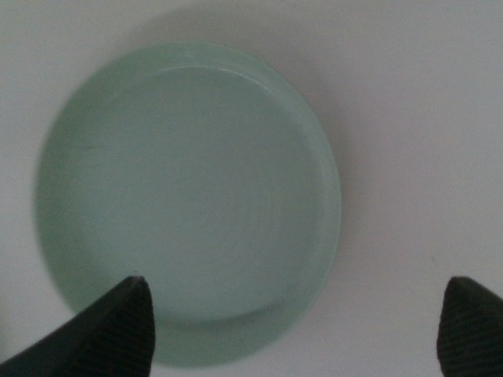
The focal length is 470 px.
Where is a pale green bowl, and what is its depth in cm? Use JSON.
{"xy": [188, 199], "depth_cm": 29.7}
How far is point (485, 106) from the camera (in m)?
0.260
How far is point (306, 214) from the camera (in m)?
0.280
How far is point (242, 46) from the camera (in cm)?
28.4
